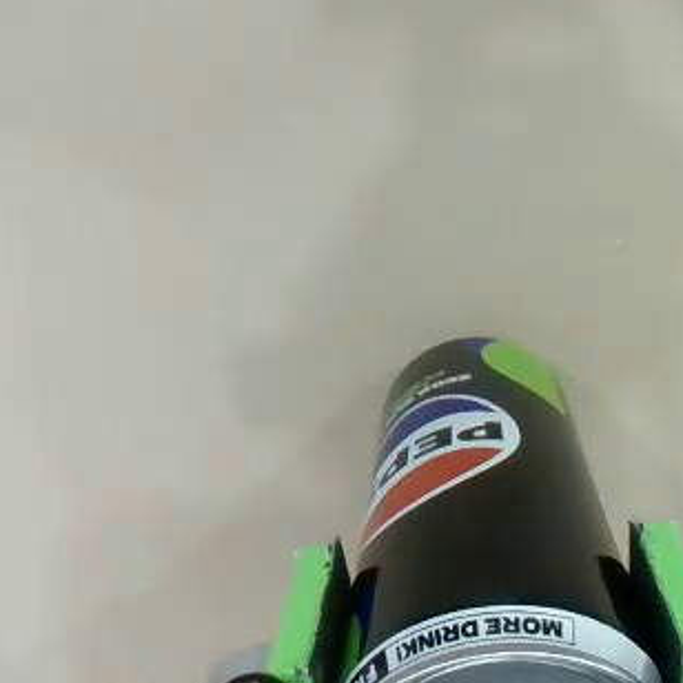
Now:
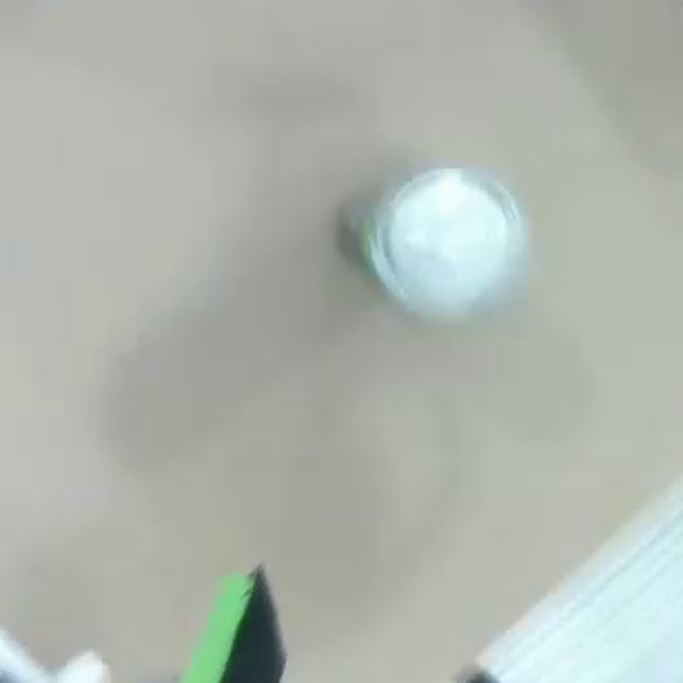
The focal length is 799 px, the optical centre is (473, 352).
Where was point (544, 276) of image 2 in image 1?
out of view
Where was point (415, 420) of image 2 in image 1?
hidden
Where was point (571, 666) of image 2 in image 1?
out of view
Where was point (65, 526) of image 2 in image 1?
out of view
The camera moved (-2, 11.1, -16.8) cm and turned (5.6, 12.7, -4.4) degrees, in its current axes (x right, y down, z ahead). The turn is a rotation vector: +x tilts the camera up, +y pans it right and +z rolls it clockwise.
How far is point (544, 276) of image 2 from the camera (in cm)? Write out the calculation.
In image 1: out of view, so can't triangulate
Depth: about 44.4 cm
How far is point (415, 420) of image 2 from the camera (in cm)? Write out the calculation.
In image 1: hidden, so can't triangulate
Depth: about 43.8 cm
